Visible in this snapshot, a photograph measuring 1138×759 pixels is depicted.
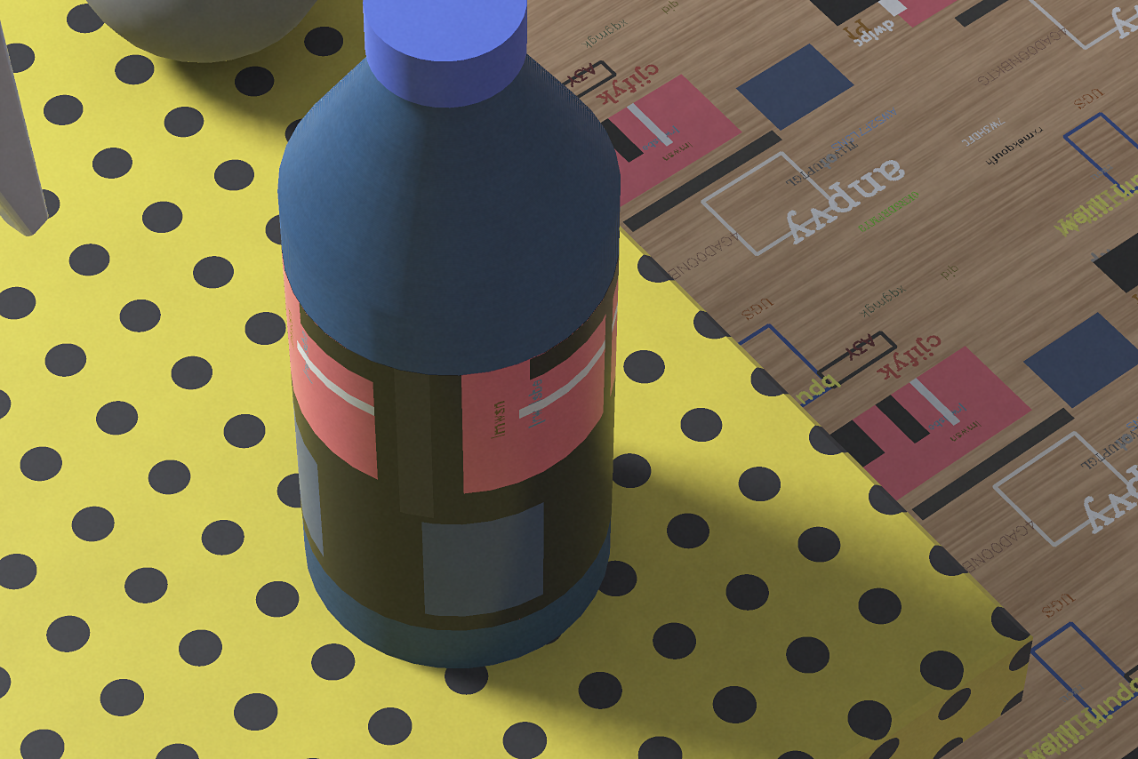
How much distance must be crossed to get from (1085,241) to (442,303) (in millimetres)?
1182

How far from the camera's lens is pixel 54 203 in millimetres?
960

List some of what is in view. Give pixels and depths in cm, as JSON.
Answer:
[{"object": "bottle", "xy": [452, 337], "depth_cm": 79.2}]

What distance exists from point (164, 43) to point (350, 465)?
0.159m

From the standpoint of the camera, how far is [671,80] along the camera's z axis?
6.541 ft

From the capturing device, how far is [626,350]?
3.074ft

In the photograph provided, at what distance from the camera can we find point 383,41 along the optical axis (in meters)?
0.758

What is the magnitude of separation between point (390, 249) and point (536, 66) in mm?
45

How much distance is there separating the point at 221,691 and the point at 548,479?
3.66 inches

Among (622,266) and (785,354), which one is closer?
(622,266)

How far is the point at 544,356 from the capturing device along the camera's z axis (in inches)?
31.75

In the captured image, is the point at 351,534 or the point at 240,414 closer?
the point at 351,534

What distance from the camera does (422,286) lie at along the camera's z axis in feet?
2.577

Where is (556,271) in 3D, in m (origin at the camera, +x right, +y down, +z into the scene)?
(-0.002, -0.020, 0.791)

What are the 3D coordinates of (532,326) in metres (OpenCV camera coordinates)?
(-0.007, -0.010, 0.797)

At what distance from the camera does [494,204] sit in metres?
0.780

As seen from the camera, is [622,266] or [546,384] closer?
[546,384]

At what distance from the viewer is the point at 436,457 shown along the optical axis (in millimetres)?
824
